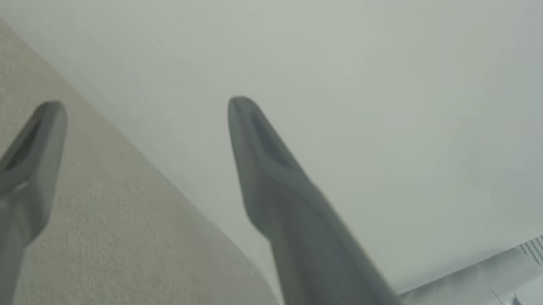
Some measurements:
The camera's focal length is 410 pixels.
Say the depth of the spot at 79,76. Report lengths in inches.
23.3 in.

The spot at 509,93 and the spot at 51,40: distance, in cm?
87.9 cm.

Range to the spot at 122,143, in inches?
18.4 in.

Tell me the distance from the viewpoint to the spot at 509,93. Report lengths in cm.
93.5 cm.

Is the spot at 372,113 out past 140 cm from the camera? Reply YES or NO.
NO.

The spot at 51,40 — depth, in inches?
21.1 in.

